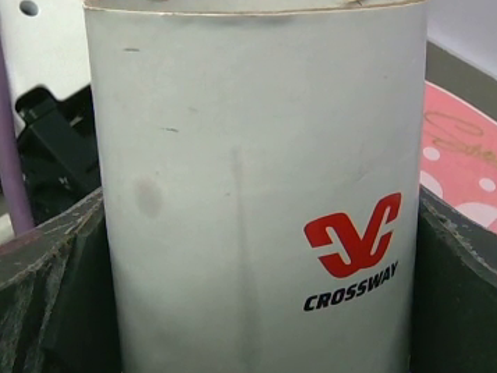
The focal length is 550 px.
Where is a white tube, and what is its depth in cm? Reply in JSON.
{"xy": [261, 107], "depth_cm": 7.7}
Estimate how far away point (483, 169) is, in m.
0.59
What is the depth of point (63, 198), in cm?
19.7
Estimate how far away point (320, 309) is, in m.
0.09
